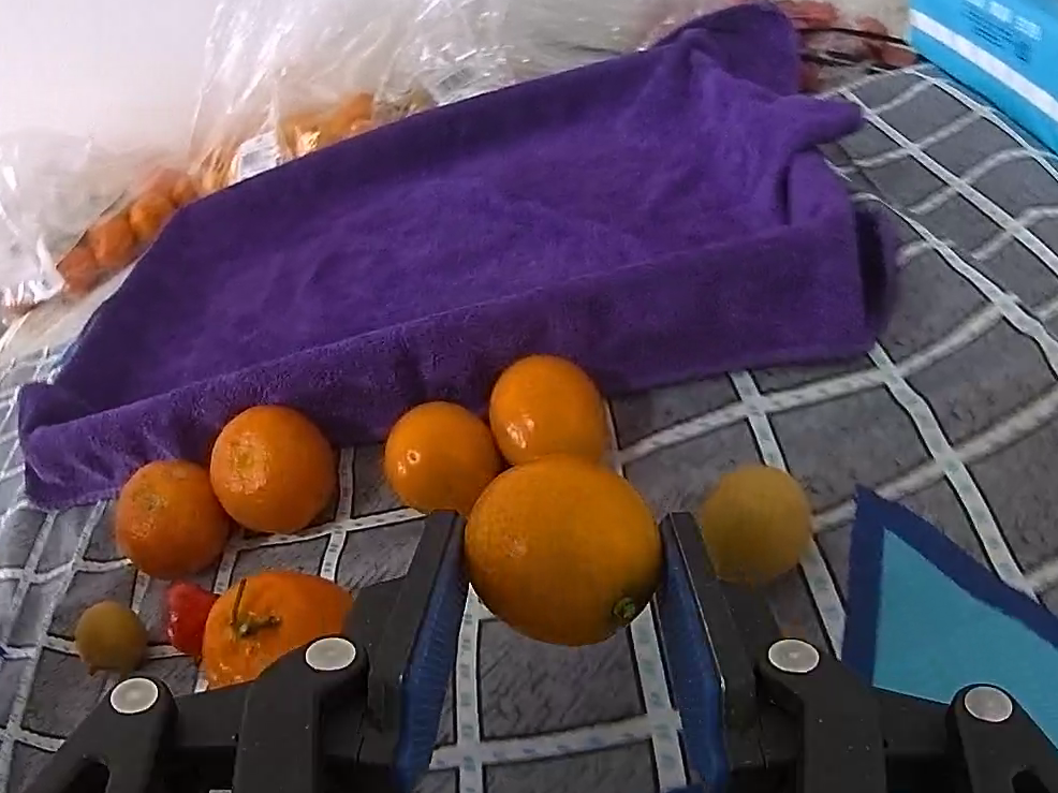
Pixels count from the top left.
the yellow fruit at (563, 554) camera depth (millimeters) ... 102
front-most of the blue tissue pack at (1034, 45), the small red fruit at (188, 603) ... small red fruit
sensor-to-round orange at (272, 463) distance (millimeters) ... 179
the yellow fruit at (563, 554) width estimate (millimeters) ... 33
